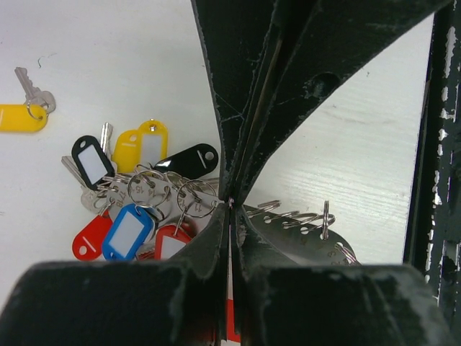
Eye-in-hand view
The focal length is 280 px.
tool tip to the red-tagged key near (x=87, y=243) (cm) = 11.1
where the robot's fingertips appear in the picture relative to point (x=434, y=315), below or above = above
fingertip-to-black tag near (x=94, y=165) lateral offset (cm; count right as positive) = -10.0
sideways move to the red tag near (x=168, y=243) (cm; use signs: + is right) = -3.5
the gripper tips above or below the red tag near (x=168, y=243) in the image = above
